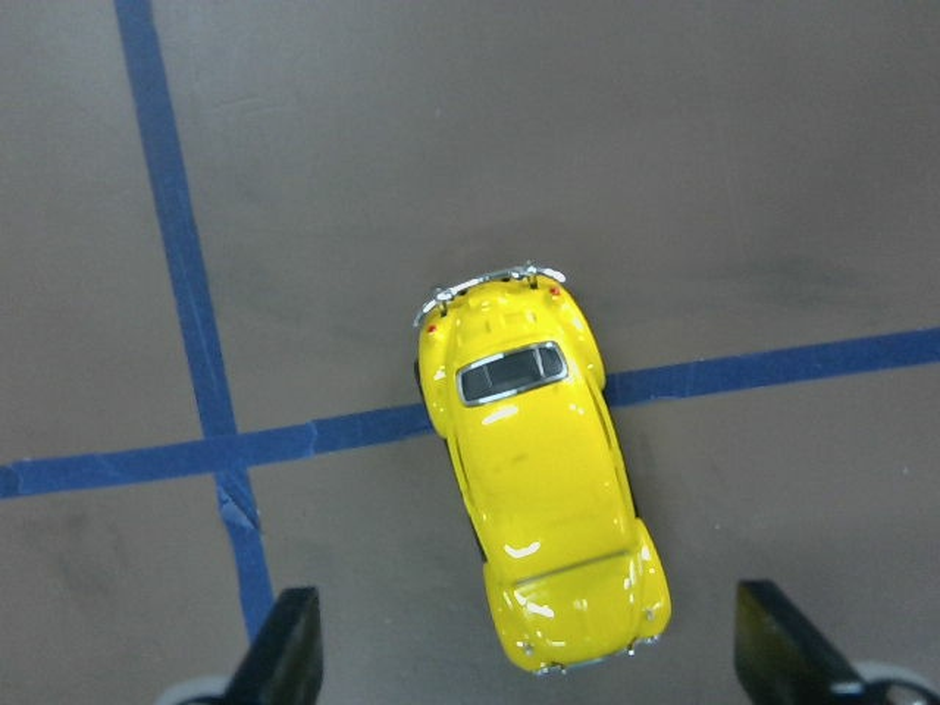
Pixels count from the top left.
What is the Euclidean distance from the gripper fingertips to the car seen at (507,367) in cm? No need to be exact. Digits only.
6
